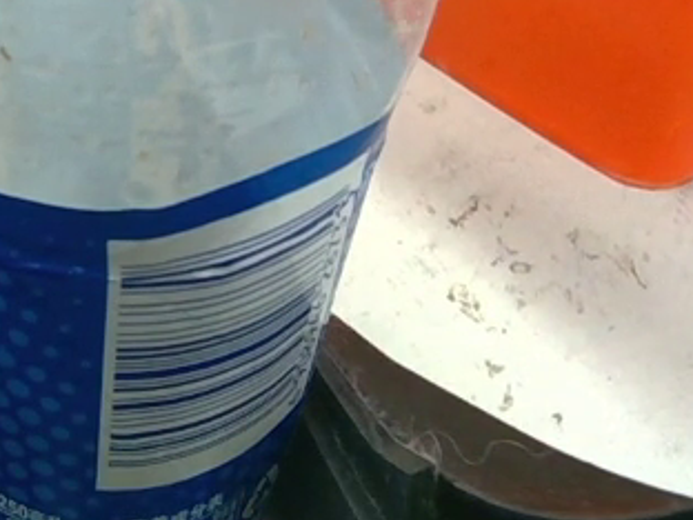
Give me the depth of the spot at [118, 121].
1. 0.064 m 2. 0.455 m 3. 0.123 m 4. 0.236 m
1
Which one is more distant from the lens: the spot at [43, 94] or the spot at [585, 383]?
1. the spot at [585, 383] 2. the spot at [43, 94]
1
What distance separates the spot at [201, 465] from the camera?
1. 0.087 m 2. 0.053 m 3. 0.145 m
1
Estimate how far from the lens the spot at [485, 201] is.
1. 0.509 m 2. 0.778 m
1
Range to the spot at [96, 154]?
1. 0.064 m 2. 0.134 m 3. 0.031 m
1
From the camera, how far is the spot at [409, 118]?
1. 0.916 m 2. 0.543 m
2
Estimate the true distance between the spot at [43, 94] and the spot at [118, 121]. (Unit: m)
0.005 m
Please determine how far apart the spot at [96, 154] and the spot at [409, 118] are.
1. 0.486 m 2. 0.130 m 3. 0.251 m
1
